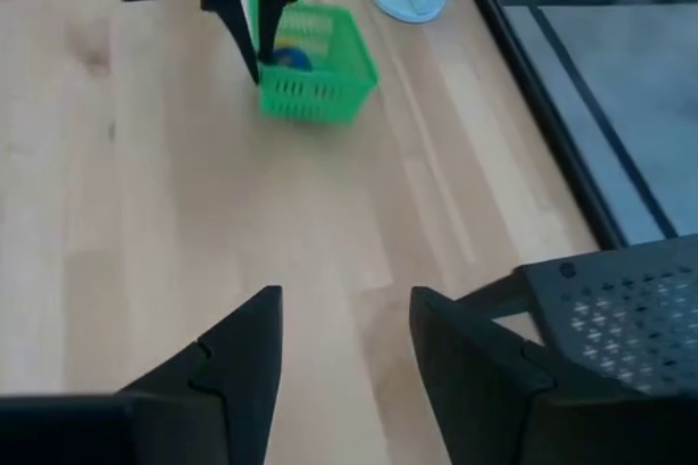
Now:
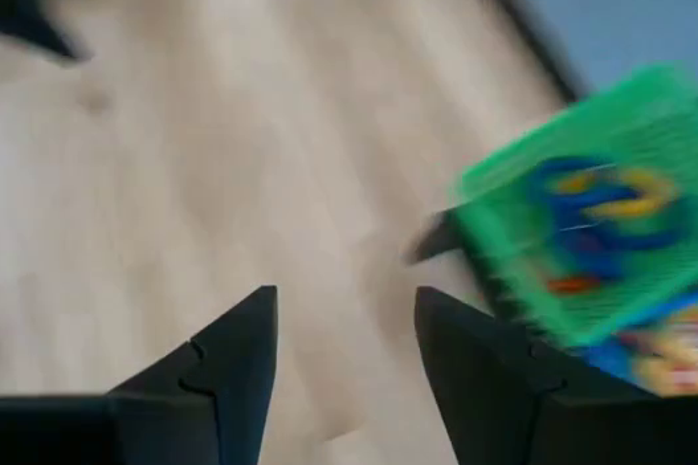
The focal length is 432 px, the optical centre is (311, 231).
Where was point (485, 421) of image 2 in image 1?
on the gripper
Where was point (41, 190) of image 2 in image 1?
[21, 130]
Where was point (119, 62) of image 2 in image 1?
[161, 30]
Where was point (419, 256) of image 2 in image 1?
hidden
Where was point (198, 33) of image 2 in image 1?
hidden
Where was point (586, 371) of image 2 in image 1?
on the gripper
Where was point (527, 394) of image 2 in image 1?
on the gripper
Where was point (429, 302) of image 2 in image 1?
on the gripper
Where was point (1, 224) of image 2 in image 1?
out of view
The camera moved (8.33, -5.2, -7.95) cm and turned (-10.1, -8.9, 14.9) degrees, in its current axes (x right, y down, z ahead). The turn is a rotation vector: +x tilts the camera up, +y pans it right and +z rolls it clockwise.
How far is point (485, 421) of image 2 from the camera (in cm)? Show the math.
Match in image 1: it moves with the camera, so can't triangulate
Depth by eye ≈ 7.4 cm
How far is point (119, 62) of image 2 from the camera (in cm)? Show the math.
Match in image 1: (161, 30)
Lens distortion: small
Without the rotation = (161, 30) rotated by (10.1, 8.9, -14.9) degrees = (164, -17)
Parallax in y = -17 - 62 = -79 px
Pixels from centre = -17 - 231 = -248 px
Depth = (focal length · move down - pixels from centre · move ahead) / parallax = (432 · (-5.2) - (-248) · (-7.95)) / (-79) = (-2246.4 - 1971.6) / (-79) = -4218 / (-79) = 53.4 cm
